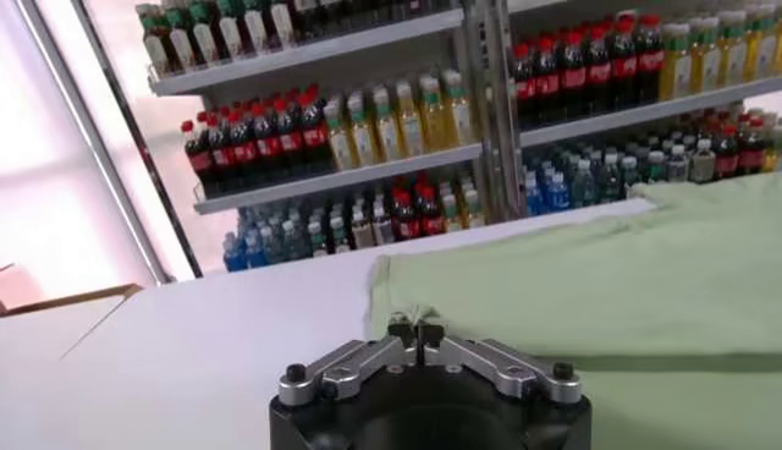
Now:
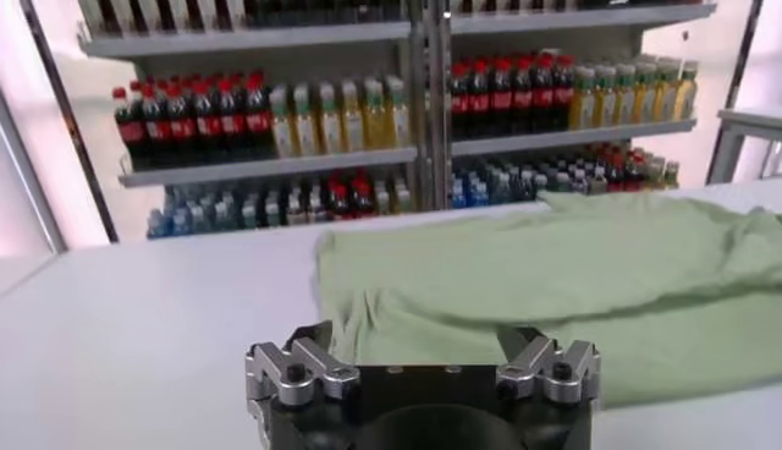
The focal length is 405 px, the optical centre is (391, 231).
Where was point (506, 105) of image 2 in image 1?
[580, 83]
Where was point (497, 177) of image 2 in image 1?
[576, 165]
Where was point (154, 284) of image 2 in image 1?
[205, 329]
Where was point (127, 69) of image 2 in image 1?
[195, 102]
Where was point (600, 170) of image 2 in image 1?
[705, 143]
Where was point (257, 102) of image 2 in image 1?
[312, 116]
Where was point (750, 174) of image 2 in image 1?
out of view
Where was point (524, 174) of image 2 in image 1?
[608, 157]
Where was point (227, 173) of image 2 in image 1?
[291, 190]
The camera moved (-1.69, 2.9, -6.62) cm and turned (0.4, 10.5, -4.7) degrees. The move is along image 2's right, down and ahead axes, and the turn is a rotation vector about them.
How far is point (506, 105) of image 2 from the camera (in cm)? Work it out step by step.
Same point in image 1: (580, 83)
Lens distortion: small
With the camera's turn undone = (580, 83) rotated by (-0.4, -10.5, 4.7) degrees = (506, 108)
Disparity in y = 108 − 105 = 3 px, too small to triangulate
Estimated depth ≈ 126.6 cm
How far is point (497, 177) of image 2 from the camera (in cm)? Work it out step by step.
Same point in image 1: (576, 165)
Lens distortion: small
With the camera's turn undone = (576, 165) rotated by (-0.4, -10.5, 4.7) degrees = (497, 183)
Disparity in y = 183 − 177 = 6 px, too small to triangulate
Estimated depth ≈ 137.1 cm
